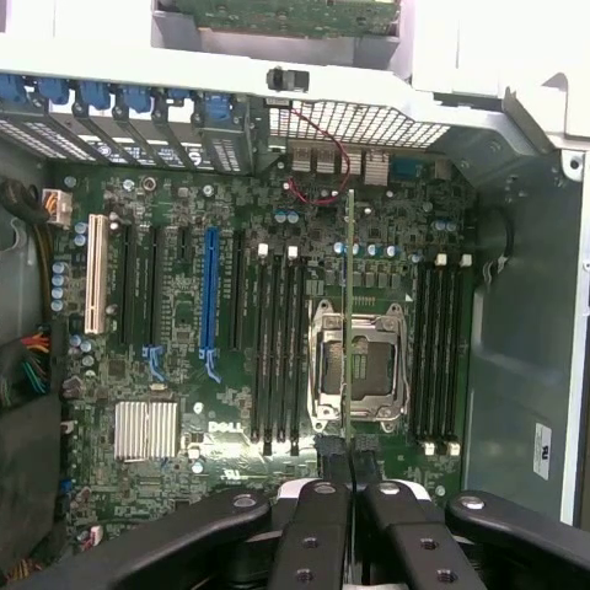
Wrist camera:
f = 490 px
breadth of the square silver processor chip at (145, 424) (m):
0.04
